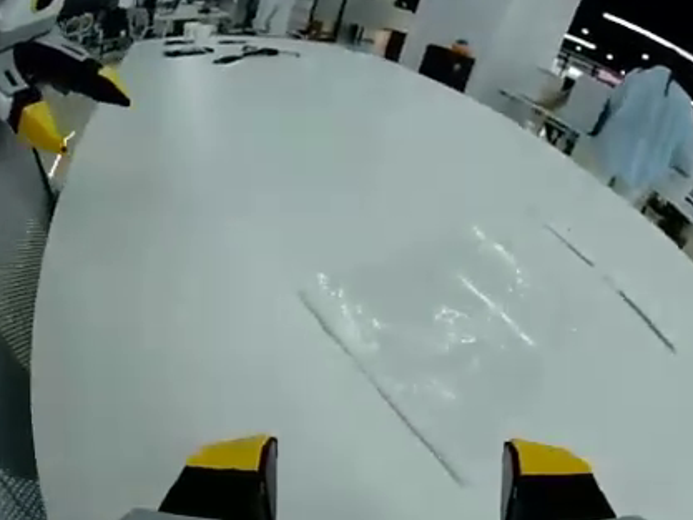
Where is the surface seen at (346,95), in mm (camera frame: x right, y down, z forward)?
(-7, -359, 708)

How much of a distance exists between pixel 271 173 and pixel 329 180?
6.4cm

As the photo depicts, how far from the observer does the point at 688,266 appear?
54.5 centimetres

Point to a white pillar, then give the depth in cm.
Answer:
[496,5], 215.3 cm

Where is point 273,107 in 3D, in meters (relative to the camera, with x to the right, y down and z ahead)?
(-0.128, -0.257, 0.546)

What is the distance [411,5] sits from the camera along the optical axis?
9.404 feet

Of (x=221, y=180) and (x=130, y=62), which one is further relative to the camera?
(x=130, y=62)

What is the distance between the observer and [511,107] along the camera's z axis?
260.5 cm

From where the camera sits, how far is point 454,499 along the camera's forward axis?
147 mm

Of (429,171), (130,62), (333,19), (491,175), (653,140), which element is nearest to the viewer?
(429,171)

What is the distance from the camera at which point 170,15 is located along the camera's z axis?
150.51 inches

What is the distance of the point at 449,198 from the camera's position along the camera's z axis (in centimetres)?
41.4

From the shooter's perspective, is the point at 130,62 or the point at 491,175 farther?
the point at 130,62

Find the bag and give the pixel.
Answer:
[427,329]

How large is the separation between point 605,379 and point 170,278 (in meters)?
0.359

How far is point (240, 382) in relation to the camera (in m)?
0.180

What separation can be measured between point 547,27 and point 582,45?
3.272 m

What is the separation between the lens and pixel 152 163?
336 mm

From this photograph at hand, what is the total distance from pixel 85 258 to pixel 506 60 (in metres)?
3.182
